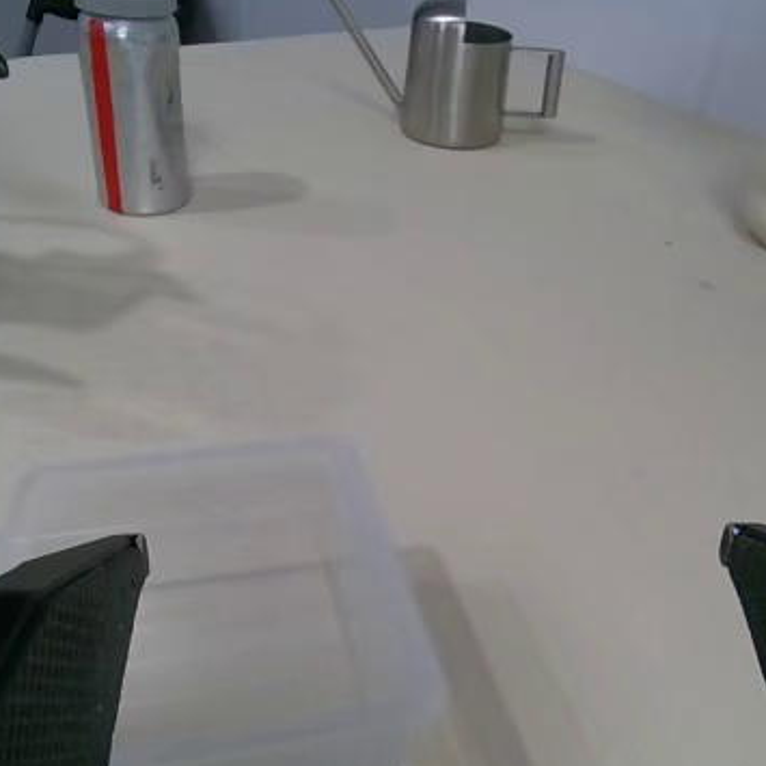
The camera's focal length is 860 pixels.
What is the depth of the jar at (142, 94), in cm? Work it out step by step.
Real size ≈ 4.9 cm
Edge pixels: (84, 100), (179, 91)
Size in pixels = √((179 − 84)² + (100 − 91)²) = 95 px
Distance from the camera = focal length × real size ÷ size in pixels = 860 × 4.9 ÷ 95 = 44.4 cm
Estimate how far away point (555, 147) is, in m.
0.630
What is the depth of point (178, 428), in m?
0.331
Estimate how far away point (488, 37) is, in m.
0.591
